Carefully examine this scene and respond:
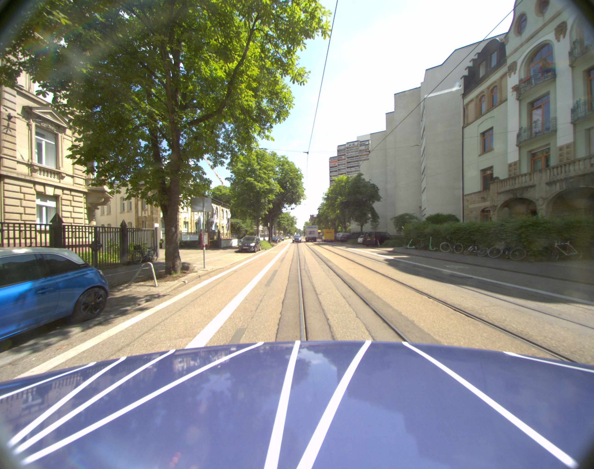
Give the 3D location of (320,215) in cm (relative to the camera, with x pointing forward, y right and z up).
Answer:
(7698, 810, 785)

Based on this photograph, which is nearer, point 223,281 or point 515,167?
point 223,281

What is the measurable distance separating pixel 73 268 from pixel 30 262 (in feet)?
1.91

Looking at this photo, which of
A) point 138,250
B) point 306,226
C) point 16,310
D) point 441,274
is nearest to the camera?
point 16,310

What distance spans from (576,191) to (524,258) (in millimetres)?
7075

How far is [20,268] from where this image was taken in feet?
10.6

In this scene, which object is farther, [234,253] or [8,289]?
[234,253]

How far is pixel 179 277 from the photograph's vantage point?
25.7 ft

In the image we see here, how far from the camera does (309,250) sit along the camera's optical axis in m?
22.5

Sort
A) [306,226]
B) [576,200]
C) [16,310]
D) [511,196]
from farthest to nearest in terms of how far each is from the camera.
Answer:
[306,226]
[511,196]
[576,200]
[16,310]

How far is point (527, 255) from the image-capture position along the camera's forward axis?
9.94m

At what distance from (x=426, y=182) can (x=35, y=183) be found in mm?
36024

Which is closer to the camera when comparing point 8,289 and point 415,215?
point 8,289

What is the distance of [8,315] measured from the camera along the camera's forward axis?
2923mm

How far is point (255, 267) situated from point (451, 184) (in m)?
28.0

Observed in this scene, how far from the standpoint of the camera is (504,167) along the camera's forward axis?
56.4ft

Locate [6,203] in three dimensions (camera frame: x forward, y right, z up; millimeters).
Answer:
(10530, -14701, 1679)

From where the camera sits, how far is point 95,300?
4.24 meters

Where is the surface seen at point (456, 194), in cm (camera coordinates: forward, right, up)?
(2643, 2012, 536)

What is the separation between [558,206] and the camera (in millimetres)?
13271

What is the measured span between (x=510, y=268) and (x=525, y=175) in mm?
8896

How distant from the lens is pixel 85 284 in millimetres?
4101

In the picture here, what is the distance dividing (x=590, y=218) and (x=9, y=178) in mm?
31656
